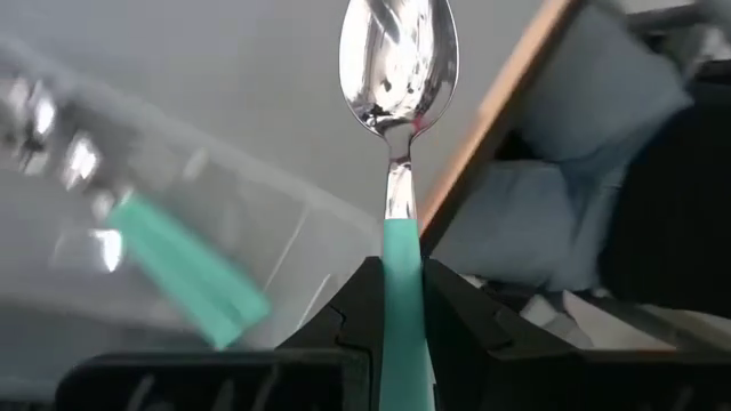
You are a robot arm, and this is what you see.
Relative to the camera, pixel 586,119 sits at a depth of 423 mm.
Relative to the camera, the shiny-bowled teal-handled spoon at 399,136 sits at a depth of 116 mm.
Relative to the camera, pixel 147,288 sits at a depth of 224 mm.
